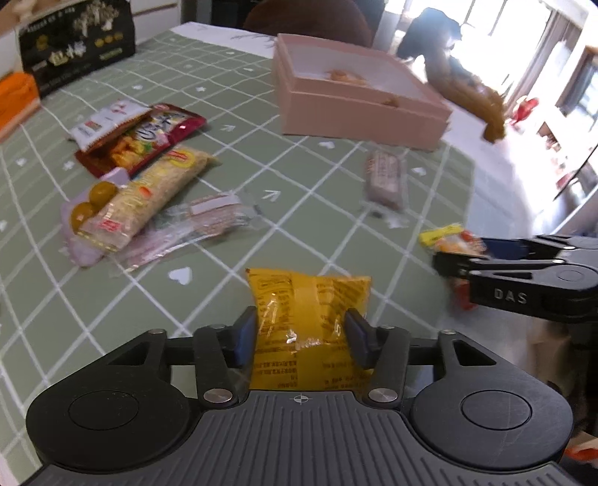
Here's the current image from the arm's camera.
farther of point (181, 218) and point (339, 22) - point (339, 22)
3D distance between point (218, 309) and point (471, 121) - 50.2 cm
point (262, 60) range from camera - 40.6 cm
